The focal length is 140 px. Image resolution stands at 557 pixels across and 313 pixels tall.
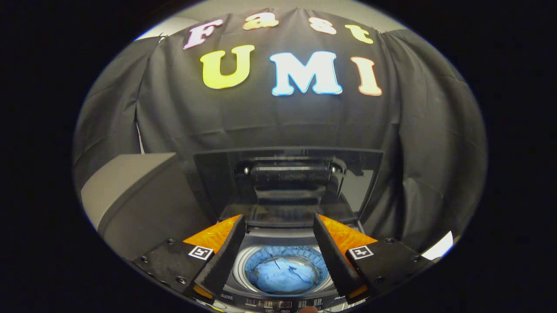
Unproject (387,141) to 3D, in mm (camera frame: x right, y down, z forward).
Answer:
(632, -147, 677)

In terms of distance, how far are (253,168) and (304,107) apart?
0.54 m

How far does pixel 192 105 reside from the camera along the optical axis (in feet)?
2.01

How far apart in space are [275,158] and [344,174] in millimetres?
122

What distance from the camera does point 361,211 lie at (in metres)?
0.29

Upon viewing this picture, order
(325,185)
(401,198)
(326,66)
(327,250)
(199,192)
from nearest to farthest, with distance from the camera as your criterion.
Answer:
(327,250) < (325,185) < (326,66) < (401,198) < (199,192)

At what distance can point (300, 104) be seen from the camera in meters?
0.63

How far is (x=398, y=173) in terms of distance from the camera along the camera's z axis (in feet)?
2.20

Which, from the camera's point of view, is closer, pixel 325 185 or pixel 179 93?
pixel 325 185

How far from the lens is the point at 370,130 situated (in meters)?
0.66

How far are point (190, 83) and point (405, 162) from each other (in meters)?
1.28

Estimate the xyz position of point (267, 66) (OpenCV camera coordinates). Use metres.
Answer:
(-0.074, -0.553, 0.555)

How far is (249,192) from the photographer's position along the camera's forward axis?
26.1 cm

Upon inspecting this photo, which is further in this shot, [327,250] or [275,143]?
[275,143]

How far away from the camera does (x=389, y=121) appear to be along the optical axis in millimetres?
628

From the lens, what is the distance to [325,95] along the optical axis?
0.60 meters

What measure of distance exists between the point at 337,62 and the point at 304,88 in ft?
0.88

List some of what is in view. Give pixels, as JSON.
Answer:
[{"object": "light blue garment", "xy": [285, 275]}, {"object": "top-loading washing machine", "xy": [278, 236]}, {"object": "control strip", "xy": [278, 303]}]
